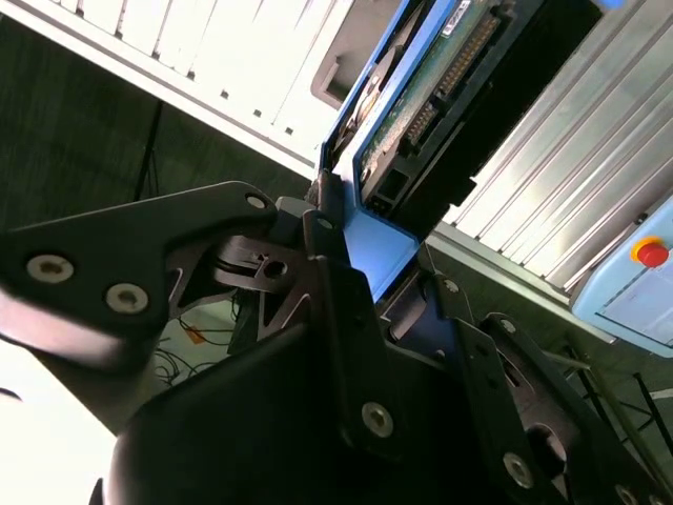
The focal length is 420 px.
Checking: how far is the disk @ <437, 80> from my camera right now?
117 millimeters
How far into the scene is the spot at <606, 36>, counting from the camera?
419 millimeters
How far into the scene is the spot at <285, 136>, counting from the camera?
482 millimeters
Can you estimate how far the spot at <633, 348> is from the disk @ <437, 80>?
2089 millimeters
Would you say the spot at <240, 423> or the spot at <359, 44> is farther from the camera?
the spot at <359, 44>
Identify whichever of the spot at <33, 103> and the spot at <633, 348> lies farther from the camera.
the spot at <633, 348>
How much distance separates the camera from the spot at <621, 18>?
410 millimeters
